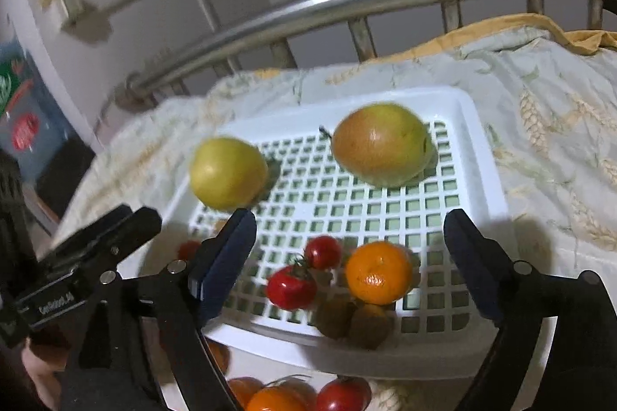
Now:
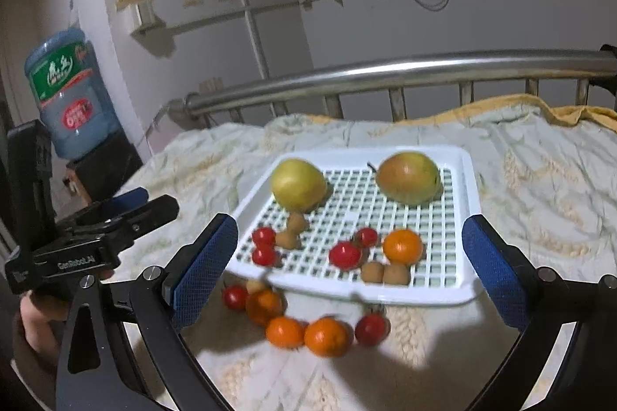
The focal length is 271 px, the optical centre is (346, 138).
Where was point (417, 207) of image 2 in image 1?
[401, 190]
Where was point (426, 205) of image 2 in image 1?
[414, 185]
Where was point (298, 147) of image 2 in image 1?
[239, 115]
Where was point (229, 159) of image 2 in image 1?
[170, 143]
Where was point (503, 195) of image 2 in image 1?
[528, 157]
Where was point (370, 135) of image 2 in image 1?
[329, 84]
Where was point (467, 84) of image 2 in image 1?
[451, 4]
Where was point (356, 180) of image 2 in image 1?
[310, 151]
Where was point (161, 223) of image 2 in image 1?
on the gripper
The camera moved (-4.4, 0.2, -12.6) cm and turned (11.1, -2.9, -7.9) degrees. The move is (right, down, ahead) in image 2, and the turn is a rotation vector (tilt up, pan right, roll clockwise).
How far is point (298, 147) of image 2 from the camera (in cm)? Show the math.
In image 1: (239, 115)
Lens distortion: too large to triangulate
Estimated depth ≈ 50.1 cm
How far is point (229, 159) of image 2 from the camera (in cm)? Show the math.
In image 1: (170, 143)
Lens distortion: too large to triangulate
Estimated depth ≈ 54.2 cm
